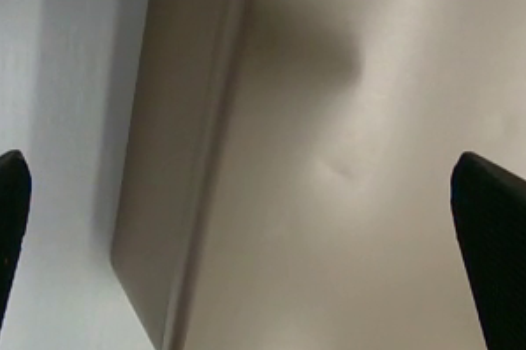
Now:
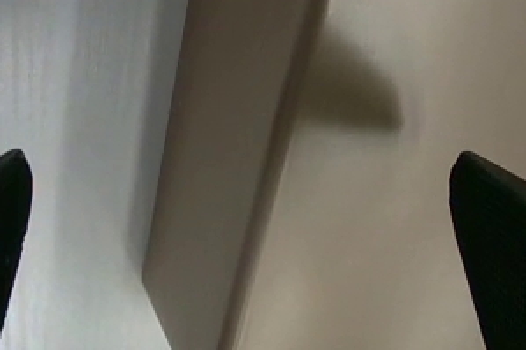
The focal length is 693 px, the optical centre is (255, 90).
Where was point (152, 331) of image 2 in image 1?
[122, 309]
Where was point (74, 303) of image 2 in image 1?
[50, 280]
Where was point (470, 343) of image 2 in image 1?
[408, 295]
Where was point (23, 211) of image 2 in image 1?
on the gripper
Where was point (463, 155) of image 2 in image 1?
on the gripper
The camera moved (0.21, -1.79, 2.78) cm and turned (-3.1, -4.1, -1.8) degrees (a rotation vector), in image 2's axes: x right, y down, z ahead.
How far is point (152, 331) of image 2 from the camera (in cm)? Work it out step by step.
Same point in image 1: (122, 309)
Lens distortion: small
With the camera's turn undone = (122, 309) rotated by (3.1, 4.1, 1.8) degrees = (168, 263)
Disparity in y = 263 − 331 = -68 px
Pixels from centre = 263 − 90 = 173 px
Depth = (focal length × move down − pixels from centre × move ahead) / disparity = (693 × (-1.79) − 173 × 2.78) / (-68) = (-1240.47 − 480.94) / (-68) = -1721.41 / (-68) = 25.3 cm
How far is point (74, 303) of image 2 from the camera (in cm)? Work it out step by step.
Same point in image 1: (50, 280)
Lens distortion: small
With the camera's turn undone = (50, 280) rotated by (3.1, 4.1, 1.8) degrees = (100, 232)
Disparity in y = 232 − 303 = -71 px
Pixels from centre = 232 − 90 = 142 px
Depth = (focal length × move down − pixels from centre × move ahead) / disparity = (693 × (-1.79) − 142 × 2.78) / (-71) = (-1240.47 − 394.76) / (-71) = -1635.23 / (-71) = 23.0 cm
